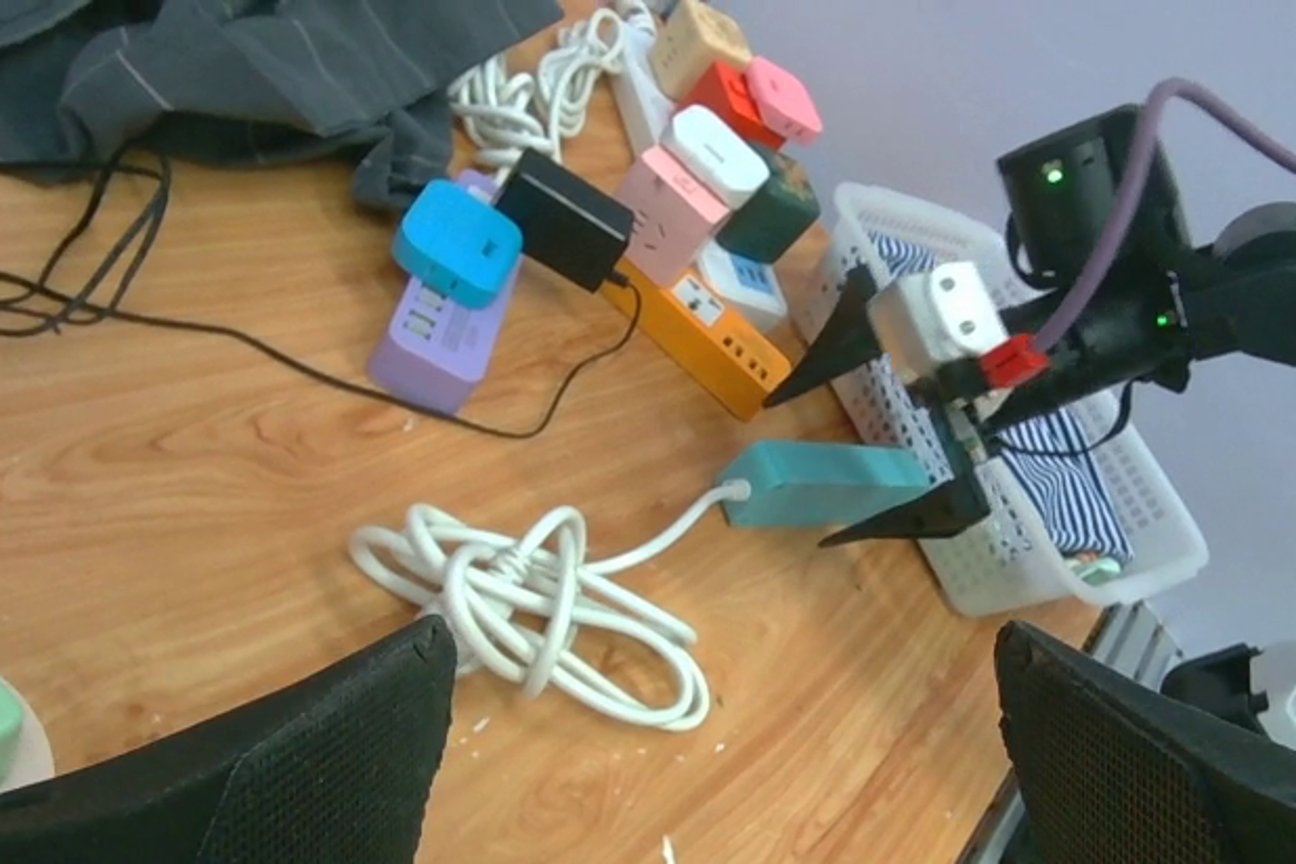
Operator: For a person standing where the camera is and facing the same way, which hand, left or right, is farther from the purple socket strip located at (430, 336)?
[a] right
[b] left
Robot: a
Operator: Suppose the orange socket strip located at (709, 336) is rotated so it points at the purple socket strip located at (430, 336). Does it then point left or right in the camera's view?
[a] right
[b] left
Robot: b
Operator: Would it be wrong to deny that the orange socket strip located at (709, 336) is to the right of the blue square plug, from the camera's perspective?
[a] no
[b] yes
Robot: b
